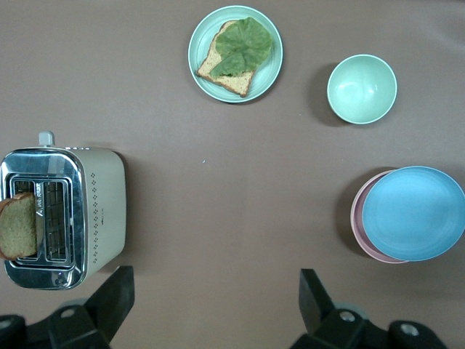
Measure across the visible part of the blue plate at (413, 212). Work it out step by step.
Real span: about 19.2 cm
Opposite edges: (413, 166), (413, 261)
Apparent span = 261 - 166 = 95 px
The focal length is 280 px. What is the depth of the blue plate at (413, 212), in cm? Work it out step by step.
Distance = focal length * real span / apparent span = 280 * 19.2 / 95 = 56.6 cm
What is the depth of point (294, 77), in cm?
60.5
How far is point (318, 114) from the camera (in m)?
0.609
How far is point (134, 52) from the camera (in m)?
0.620
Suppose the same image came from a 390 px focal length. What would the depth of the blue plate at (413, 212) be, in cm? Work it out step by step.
Distance = focal length * real span / apparent span = 390 * 19.2 / 95 = 78.8 cm
